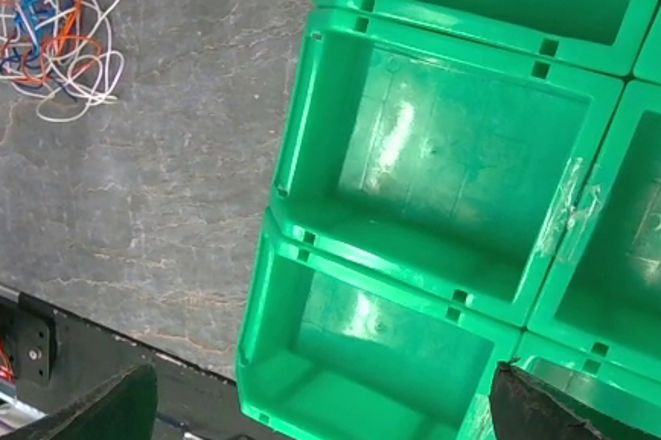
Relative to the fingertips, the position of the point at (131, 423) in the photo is lower.
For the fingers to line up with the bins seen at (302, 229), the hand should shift 1.1 cm left.
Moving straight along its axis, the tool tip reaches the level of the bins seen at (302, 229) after 16.3 cm.
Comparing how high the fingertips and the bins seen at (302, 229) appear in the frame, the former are lower.
